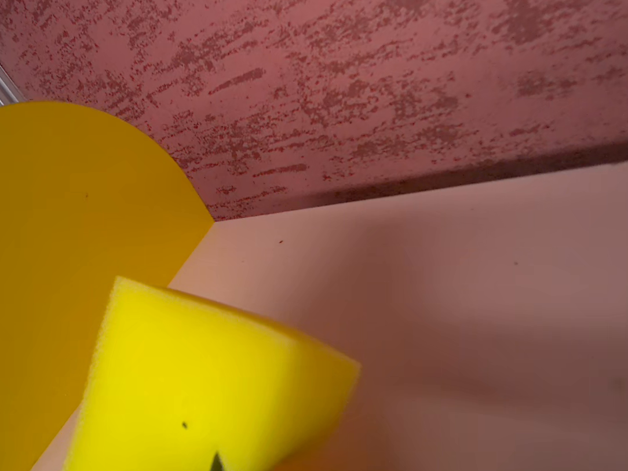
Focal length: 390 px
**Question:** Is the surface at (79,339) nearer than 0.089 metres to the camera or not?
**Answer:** no

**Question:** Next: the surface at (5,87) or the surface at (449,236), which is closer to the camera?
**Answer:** surface at (449,236)

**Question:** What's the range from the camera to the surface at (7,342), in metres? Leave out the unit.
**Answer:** 0.159

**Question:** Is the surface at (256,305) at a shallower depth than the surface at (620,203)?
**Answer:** no

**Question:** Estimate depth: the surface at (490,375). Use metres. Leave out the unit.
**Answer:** 0.125

